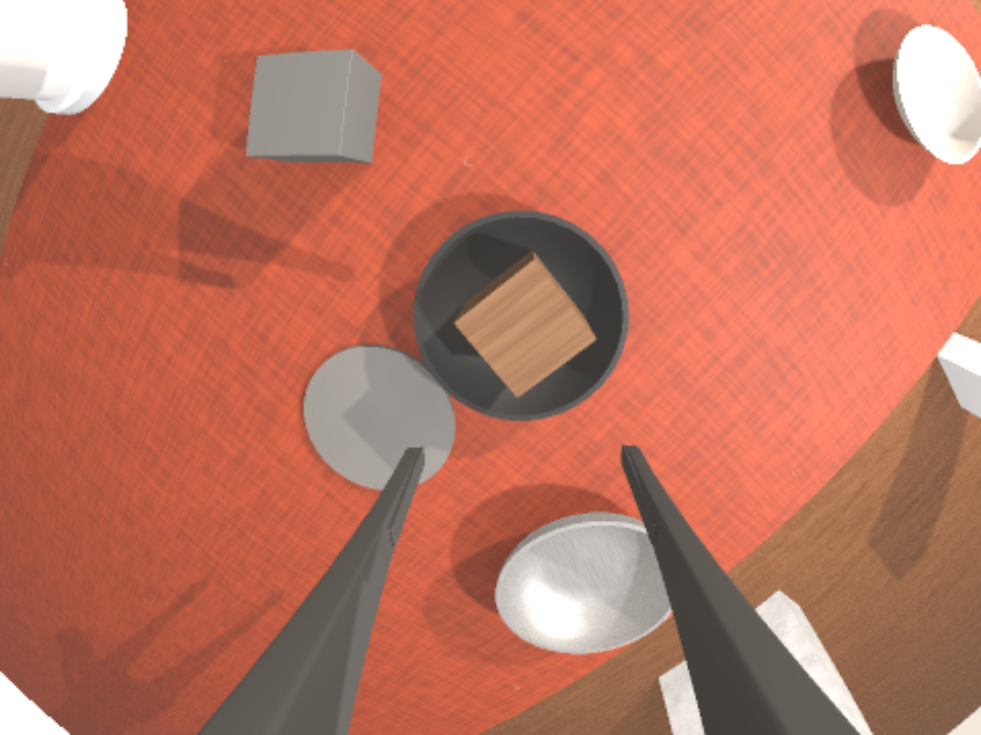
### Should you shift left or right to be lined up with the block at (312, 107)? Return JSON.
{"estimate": "left"}

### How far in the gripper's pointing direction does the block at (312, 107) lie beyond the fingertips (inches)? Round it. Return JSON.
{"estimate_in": 3}

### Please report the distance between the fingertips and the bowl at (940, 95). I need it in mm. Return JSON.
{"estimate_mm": 332}

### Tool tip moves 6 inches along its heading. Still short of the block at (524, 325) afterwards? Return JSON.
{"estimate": false}

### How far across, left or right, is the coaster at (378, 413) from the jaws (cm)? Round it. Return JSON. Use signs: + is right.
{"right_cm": -8}

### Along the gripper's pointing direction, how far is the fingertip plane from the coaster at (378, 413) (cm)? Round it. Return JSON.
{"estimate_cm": 12}

